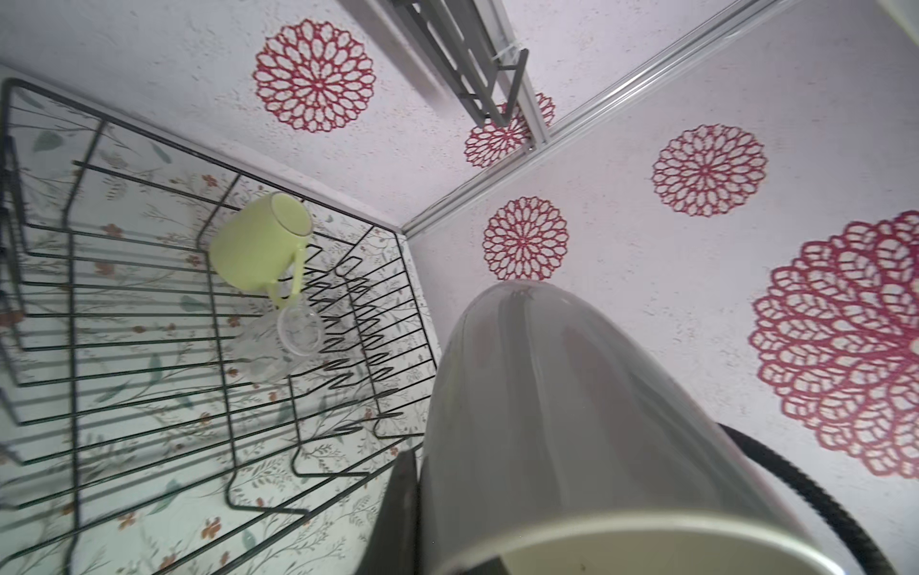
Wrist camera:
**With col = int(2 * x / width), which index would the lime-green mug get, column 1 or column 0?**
column 0

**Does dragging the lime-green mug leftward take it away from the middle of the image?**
yes

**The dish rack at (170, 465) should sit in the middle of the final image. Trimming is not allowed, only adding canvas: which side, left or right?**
left

